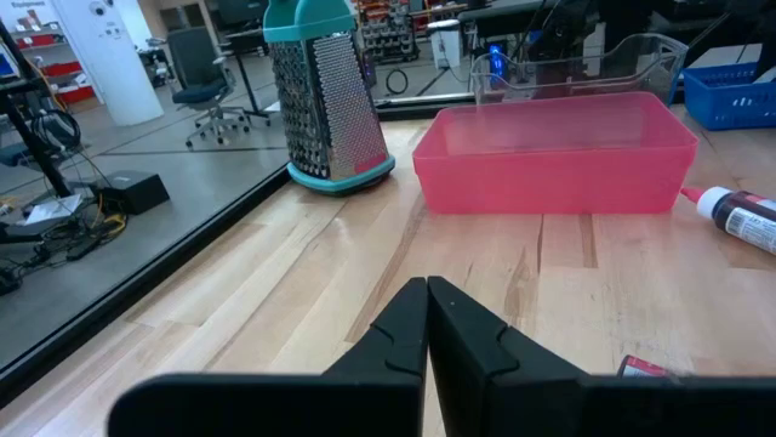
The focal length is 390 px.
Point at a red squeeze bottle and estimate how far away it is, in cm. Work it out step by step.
Position in the image: (742, 213)
Opposite edges: (724, 231), (742, 190)
Size in pixels = √((742 − 724)² + (231 − 190)²) = 45 px
Real size ≈ 3.5 cm
Distance = focal length × real size / size in pixels = 390 × 3.5 / 45 = 30.3 cm
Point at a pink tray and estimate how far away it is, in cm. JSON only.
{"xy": [591, 153], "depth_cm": 34.2}
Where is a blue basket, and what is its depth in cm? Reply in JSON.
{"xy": [731, 103], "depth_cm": 46.9}
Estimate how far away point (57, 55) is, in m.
4.64
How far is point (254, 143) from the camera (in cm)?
398.2
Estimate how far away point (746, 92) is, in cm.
45.8
